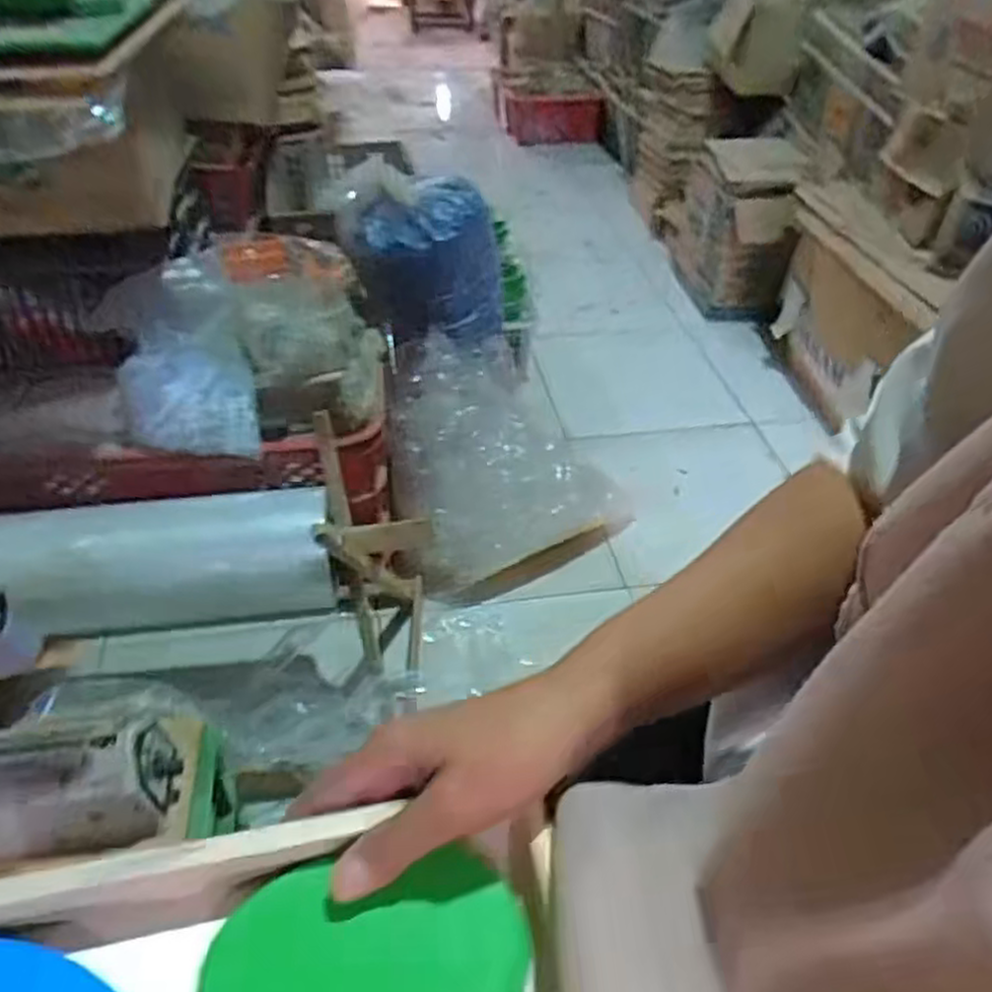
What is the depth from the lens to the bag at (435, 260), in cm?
119.3
